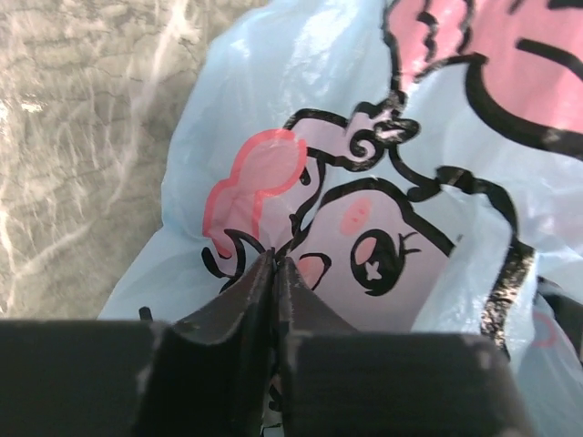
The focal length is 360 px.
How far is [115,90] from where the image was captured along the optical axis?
13.2cm

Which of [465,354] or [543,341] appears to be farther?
[543,341]

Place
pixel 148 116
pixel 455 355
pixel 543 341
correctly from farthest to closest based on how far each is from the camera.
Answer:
pixel 148 116 → pixel 543 341 → pixel 455 355

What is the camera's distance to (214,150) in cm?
15.0

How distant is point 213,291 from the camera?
0.149 m

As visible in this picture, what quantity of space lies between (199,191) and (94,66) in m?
0.059

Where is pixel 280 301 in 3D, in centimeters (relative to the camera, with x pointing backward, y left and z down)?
(-9.7, 0.3, 2.2)

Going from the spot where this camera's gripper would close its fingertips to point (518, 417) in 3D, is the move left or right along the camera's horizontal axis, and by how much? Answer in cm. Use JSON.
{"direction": "right", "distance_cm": 2.5}

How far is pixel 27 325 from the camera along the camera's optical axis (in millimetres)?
34

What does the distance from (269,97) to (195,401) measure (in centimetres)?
12.4

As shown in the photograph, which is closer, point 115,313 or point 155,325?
point 155,325

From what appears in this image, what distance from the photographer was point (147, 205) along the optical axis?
0.146 meters

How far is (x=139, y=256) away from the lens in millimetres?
148

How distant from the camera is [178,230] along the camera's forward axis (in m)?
0.151

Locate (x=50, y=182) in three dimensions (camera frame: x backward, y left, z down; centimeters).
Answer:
(-12.7, 8.6, -1.4)

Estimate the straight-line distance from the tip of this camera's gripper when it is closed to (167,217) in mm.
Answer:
50

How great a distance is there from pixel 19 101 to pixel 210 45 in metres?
0.072

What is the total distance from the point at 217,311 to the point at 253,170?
0.075 m

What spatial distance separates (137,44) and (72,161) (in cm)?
5.0

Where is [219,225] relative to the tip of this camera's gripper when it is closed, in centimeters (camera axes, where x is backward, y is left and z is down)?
(-0.1, 2.4, -1.6)

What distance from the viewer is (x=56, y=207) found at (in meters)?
0.130

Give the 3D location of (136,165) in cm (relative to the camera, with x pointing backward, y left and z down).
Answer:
(-14.1, 6.1, -2.2)

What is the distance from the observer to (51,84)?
12.2cm

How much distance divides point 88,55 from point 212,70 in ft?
0.147

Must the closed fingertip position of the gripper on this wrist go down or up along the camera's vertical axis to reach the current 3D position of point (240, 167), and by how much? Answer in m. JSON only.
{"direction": "up", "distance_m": 0.040}

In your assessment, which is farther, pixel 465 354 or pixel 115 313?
pixel 115 313

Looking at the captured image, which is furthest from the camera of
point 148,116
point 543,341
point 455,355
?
point 148,116
